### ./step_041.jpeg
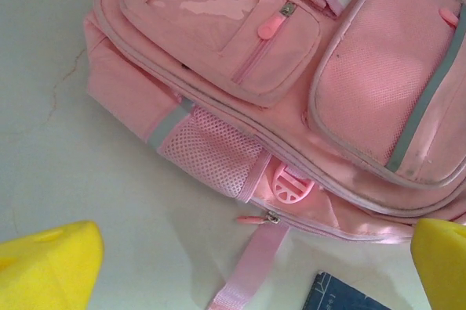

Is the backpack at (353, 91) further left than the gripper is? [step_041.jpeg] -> no
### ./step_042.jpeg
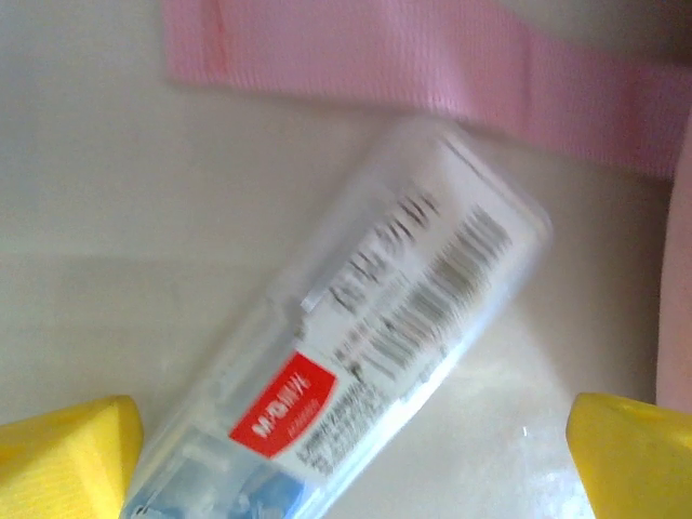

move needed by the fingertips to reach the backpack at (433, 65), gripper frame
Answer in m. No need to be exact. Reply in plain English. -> The hand-frame displacement from the fingertips to the backpack at (433, 65) is 0.02 meters to the right, 0.07 meters up and 0.04 meters forward.
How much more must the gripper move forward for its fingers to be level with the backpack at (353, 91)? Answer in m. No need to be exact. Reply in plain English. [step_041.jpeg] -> Counting only the direction the gripper points, the backpack at (353, 91) is ahead of the jaw tips by 0.18 meters.
